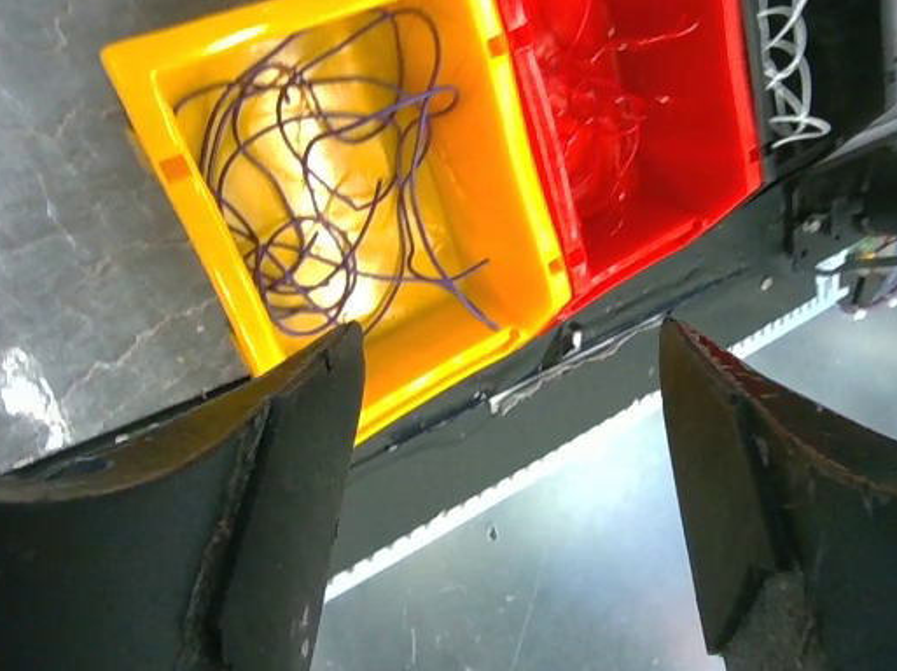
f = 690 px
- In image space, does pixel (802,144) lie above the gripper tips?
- yes
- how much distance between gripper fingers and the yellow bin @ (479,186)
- approximately 0.141 meters
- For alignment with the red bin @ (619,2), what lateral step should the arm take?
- right 0.053 meters
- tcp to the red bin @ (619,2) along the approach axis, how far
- approximately 0.230 meters
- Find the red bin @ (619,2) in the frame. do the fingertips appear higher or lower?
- lower
